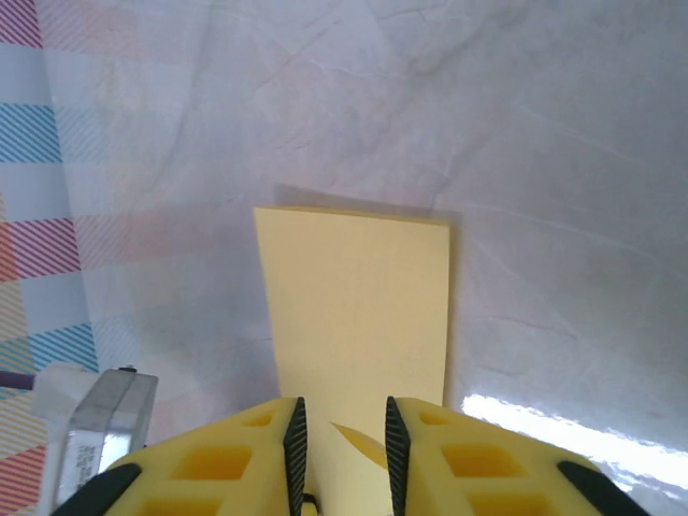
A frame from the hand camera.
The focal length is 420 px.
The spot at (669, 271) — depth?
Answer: 92 mm
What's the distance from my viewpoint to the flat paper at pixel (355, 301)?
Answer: 172 mm
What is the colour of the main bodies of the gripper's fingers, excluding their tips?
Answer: Yellow
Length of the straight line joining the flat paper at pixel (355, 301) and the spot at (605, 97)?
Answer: 108 mm
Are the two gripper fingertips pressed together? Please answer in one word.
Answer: No
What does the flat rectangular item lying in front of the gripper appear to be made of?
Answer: Paper or thin card
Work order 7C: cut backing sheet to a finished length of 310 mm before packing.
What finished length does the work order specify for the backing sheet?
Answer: The work order specifies a finished length of 310 mm.
